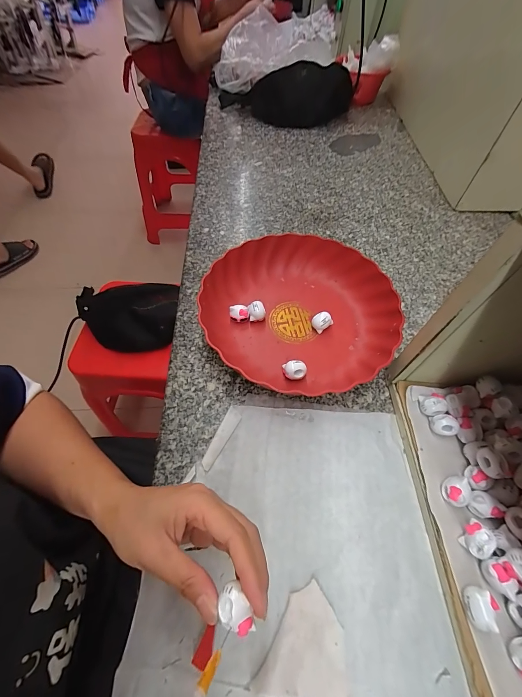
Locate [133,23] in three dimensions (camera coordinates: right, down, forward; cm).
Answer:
(-44.2, -112.7, 101.8)

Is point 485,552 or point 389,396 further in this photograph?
point 389,396

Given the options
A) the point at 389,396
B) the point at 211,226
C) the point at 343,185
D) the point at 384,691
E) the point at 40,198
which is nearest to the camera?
the point at 384,691

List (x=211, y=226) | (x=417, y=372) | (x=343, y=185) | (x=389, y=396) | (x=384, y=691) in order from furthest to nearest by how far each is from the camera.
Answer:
(x=343, y=185) → (x=211, y=226) → (x=389, y=396) → (x=417, y=372) → (x=384, y=691)

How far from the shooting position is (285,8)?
1.462m

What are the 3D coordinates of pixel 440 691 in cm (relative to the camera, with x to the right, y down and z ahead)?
(13.2, 25.2, 21.5)

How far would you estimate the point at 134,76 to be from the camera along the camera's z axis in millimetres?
1284

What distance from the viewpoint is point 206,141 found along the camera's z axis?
685mm

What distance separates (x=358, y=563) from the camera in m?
0.255

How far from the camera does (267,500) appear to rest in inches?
10.97

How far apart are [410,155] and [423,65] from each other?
34.4cm

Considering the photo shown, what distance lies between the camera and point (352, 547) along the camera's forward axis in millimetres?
261

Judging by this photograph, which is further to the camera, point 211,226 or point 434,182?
point 434,182

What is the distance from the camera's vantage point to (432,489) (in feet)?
0.900

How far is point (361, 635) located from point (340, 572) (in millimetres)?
41

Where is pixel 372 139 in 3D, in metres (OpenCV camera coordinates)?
(0.276, -0.517, 0.726)

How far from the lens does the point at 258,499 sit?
0.278 metres

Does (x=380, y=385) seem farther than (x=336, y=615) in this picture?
Yes

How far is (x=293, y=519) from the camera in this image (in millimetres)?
271

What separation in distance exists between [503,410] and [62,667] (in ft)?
1.400

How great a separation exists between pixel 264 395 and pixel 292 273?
0.201 metres

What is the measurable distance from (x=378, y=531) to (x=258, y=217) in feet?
1.623

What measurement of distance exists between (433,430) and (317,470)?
4.99 inches
